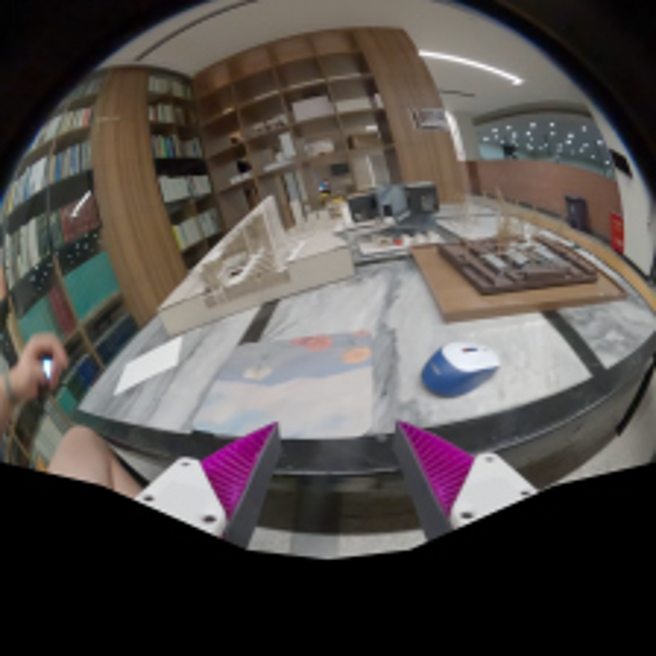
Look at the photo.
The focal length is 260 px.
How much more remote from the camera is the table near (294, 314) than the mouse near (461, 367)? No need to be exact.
My estimate is 29 centimeters.
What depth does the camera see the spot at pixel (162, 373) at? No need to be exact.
It's about 46 centimeters away.
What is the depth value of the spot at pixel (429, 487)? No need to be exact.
The spot at pixel (429, 487) sits about 8 centimeters away.
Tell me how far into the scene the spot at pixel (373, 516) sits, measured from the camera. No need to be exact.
Somewhere near 50 centimeters.
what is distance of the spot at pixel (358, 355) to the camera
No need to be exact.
38 centimeters.
